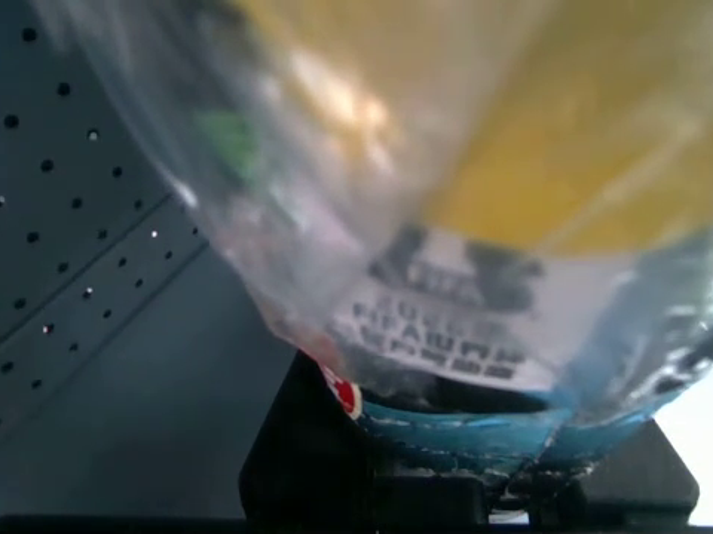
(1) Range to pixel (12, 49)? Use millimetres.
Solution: It's 196 millimetres away.
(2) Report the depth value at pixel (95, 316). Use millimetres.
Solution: Pixel (95, 316) sits about 294 millimetres away.
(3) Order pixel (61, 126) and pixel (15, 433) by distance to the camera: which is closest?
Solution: Should be pixel (61, 126).
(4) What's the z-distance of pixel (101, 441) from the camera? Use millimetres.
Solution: About 302 millimetres.
